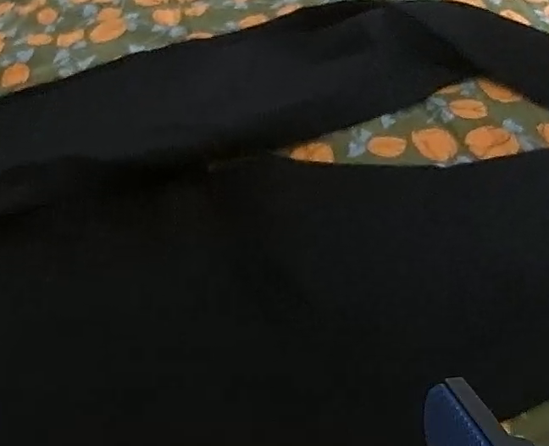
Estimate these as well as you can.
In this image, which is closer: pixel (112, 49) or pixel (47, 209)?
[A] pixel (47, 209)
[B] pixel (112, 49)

[A] pixel (47, 209)

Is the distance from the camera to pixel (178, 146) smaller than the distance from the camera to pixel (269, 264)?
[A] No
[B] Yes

[A] No

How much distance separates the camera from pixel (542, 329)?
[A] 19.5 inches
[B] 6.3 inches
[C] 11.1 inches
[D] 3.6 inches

[C] 11.1 inches

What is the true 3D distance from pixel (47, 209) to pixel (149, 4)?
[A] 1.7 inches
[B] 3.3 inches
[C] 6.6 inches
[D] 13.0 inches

[D] 13.0 inches

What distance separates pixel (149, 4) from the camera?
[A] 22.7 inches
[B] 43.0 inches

[A] 22.7 inches

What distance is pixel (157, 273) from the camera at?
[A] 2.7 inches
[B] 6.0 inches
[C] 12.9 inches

[C] 12.9 inches

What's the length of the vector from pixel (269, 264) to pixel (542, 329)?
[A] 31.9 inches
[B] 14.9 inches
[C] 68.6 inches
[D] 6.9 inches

[D] 6.9 inches

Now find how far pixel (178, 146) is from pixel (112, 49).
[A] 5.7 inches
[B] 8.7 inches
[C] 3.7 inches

[B] 8.7 inches

